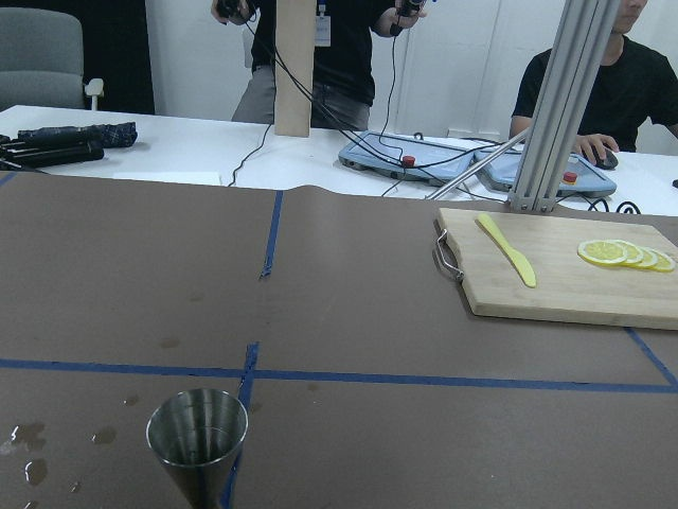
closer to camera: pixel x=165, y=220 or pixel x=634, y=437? pixel x=634, y=437
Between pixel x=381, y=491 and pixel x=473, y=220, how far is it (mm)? 439 millimetres
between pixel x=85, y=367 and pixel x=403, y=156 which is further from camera pixel x=403, y=156
